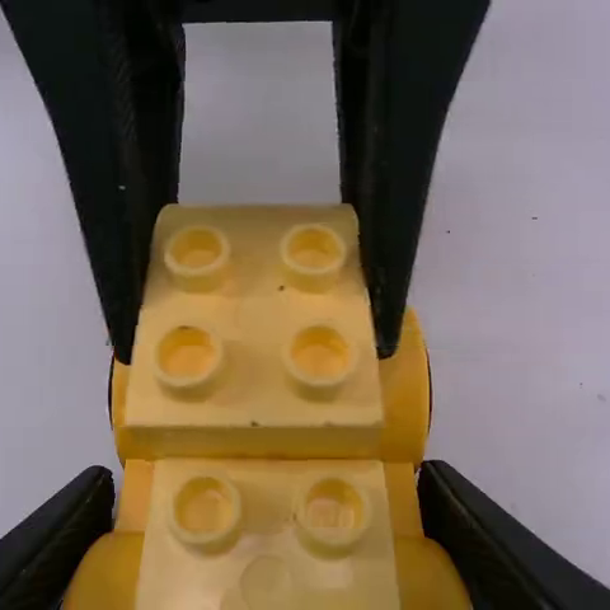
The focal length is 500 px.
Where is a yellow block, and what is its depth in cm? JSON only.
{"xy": [254, 359], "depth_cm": 6.6}
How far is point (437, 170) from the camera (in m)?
0.166
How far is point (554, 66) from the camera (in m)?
0.203
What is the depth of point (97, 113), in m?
0.061
